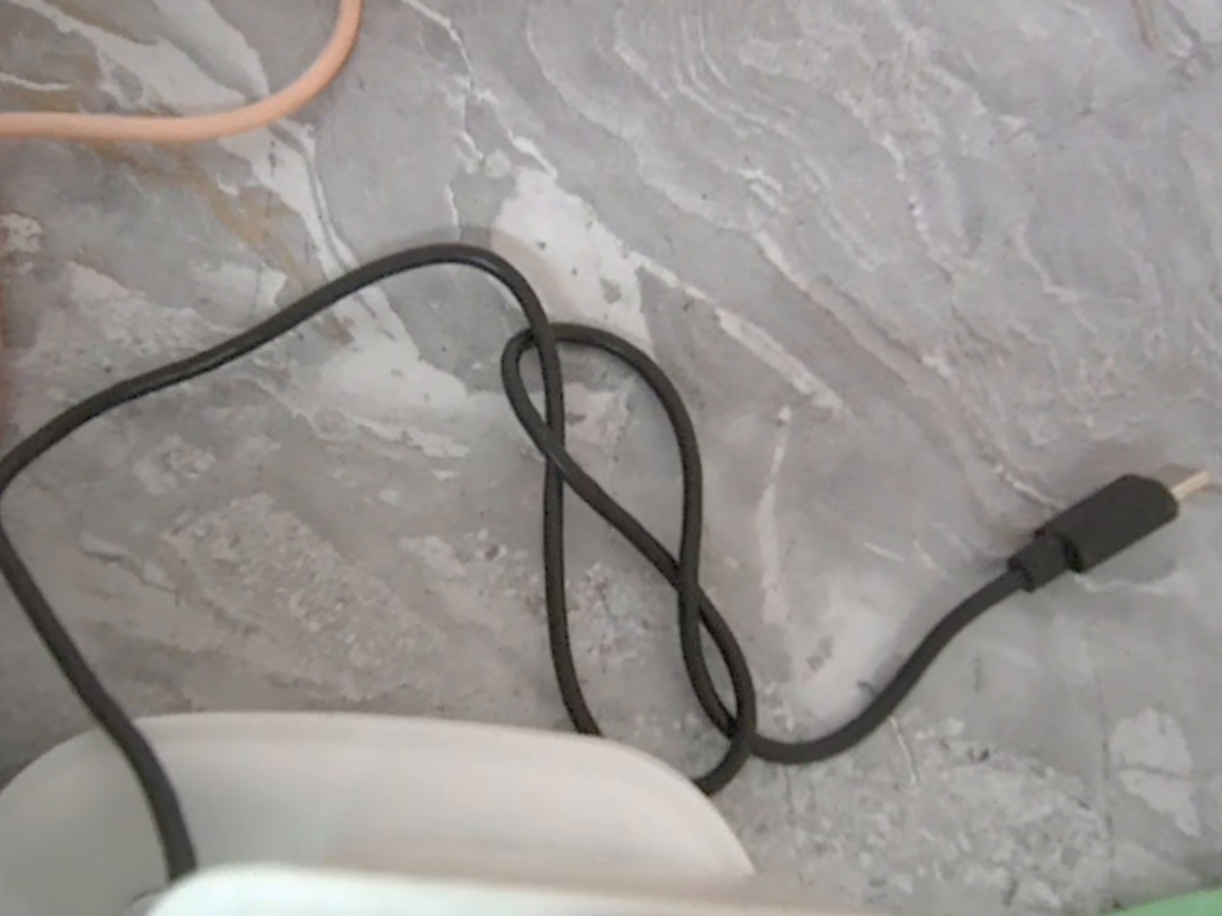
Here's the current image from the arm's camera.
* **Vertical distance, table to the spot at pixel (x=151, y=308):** 0.0 cm.
